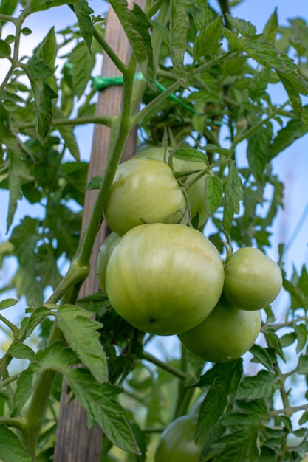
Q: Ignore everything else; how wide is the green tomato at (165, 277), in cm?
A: 7.4 centimetres.
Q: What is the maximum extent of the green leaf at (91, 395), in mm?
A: 83 millimetres.
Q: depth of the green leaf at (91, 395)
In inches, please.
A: 22.2 inches.
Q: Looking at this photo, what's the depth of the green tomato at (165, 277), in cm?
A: 59.1 centimetres.
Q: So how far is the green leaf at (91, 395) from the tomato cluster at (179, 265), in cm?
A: 9.8 centimetres.
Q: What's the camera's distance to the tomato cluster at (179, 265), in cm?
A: 59.3 centimetres.
